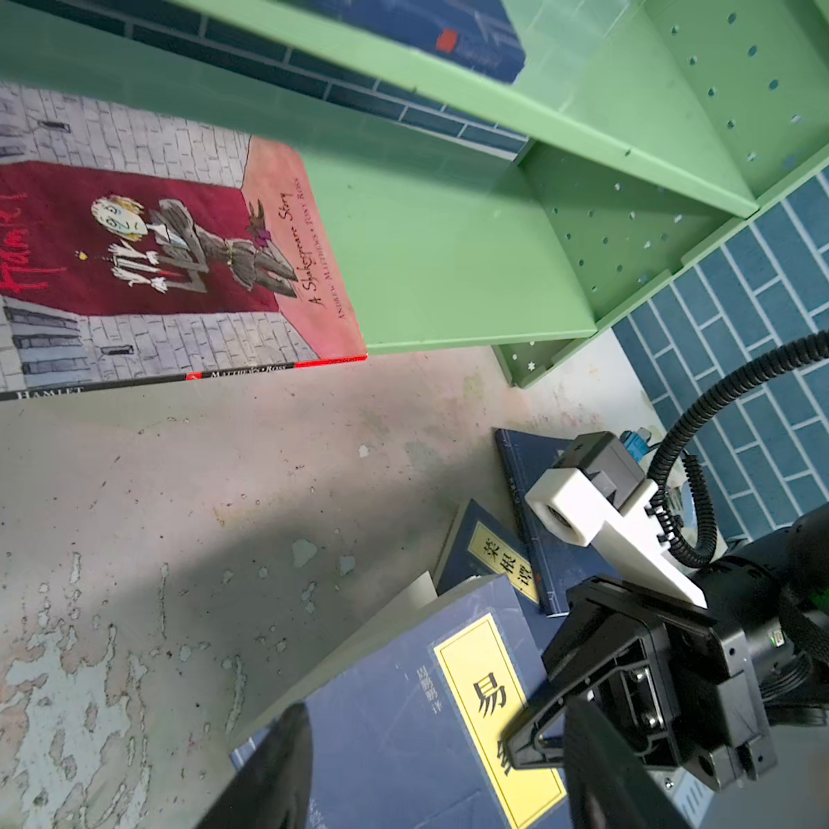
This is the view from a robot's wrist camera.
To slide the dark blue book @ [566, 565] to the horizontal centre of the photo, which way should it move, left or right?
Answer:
left
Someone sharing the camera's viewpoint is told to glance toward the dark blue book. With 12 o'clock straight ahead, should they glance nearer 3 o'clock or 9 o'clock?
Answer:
3 o'clock
